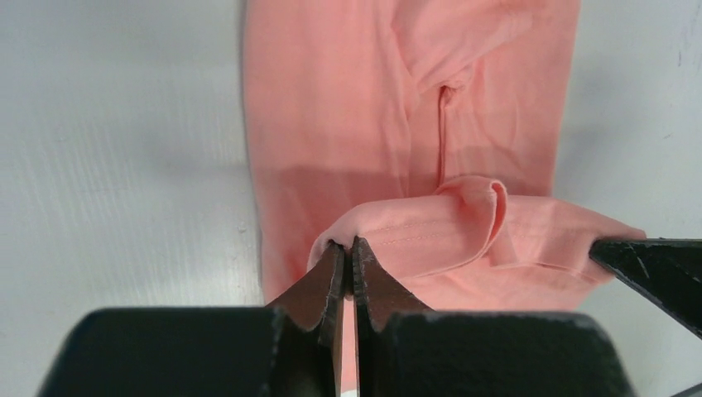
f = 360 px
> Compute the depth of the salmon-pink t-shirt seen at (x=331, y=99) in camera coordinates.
Somewhere near 0.205m.
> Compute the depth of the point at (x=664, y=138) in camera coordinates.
Somewhere near 0.328m.
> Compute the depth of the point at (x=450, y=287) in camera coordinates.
Somewhere near 0.221m.
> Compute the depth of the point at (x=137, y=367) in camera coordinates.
Somewhere near 0.030m.
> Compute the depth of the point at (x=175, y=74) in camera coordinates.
Somewhere near 0.183m.
